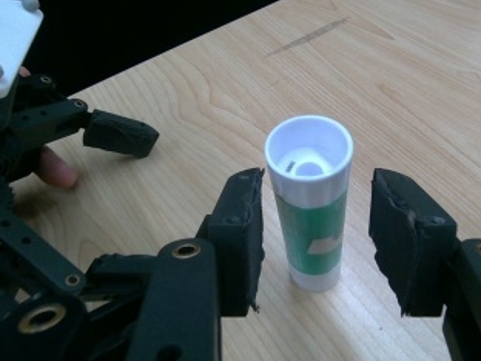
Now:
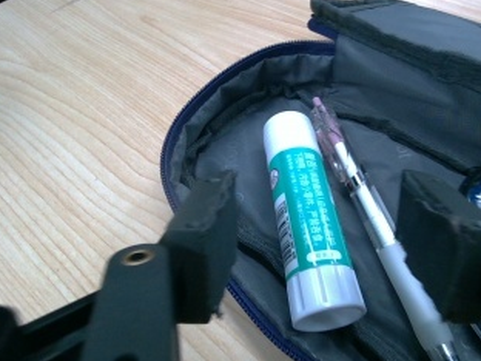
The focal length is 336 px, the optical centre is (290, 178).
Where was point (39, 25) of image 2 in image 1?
[256, 70]
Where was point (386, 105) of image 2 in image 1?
out of view
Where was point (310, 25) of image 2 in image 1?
out of view
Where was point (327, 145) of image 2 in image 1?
out of view
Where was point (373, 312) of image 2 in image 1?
out of view
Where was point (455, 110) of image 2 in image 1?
out of view
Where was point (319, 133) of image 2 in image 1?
out of view
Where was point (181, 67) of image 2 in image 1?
[452, 174]
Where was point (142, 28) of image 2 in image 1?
[384, 102]
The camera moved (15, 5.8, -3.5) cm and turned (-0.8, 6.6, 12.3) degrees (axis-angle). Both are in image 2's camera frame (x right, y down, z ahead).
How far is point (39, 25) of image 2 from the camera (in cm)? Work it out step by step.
Match in image 1: (256, 70)
Lens distortion: small
Without the rotation = (256, 70) rotated by (0.8, -6.6, -12.3) degrees = (193, 77)
Disparity in x = 193 - 39 = 154 px
Pixels from centre = 193 - 290 = -97 px
Depth = (focal length * move right - pixels from centre * move ahead) / disparity = (336 * 15 - (-97) * (-3.5)) / 154 = (5040 - 339.5) / 154 = 4700.5 / 154 = 30.5 cm
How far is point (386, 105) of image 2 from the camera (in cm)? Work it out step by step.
Match in image 1: out of view, so can't triangulate
Estimated depth: about 17.7 cm
